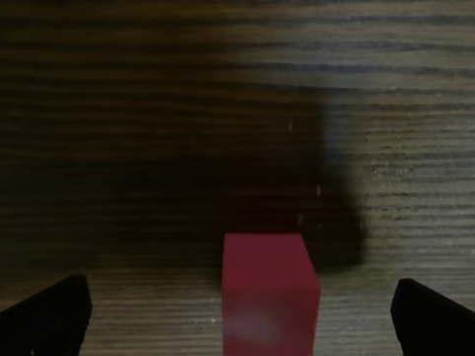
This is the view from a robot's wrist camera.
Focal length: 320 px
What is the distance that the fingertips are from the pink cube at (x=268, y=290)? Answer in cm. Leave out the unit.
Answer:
1.9
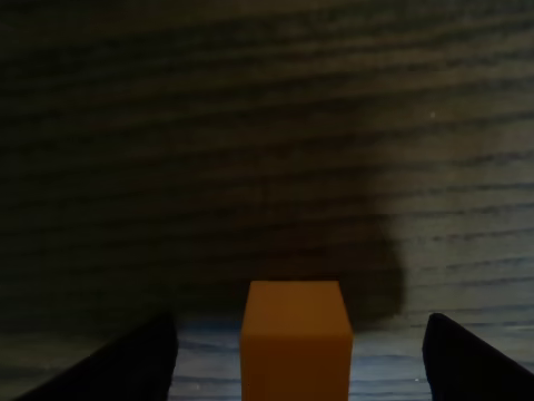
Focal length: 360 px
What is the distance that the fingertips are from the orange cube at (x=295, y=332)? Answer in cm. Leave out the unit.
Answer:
1.4
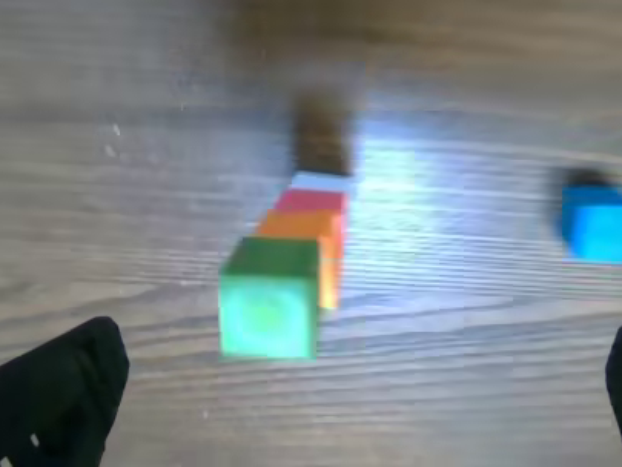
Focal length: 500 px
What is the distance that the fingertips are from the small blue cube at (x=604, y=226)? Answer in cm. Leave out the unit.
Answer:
14.0
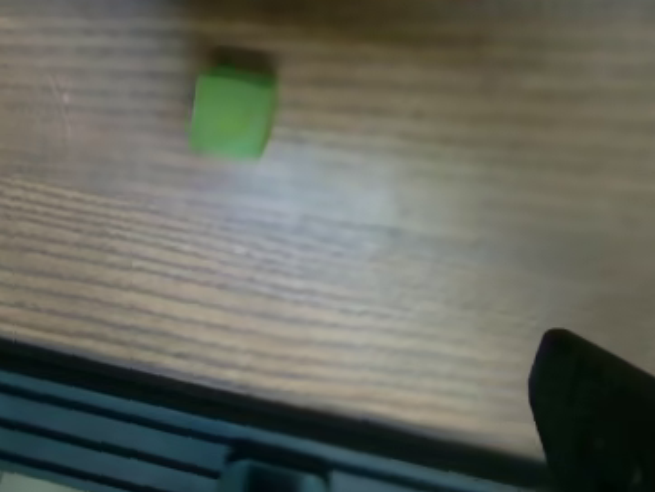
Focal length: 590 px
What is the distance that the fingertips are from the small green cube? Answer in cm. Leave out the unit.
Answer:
11.3
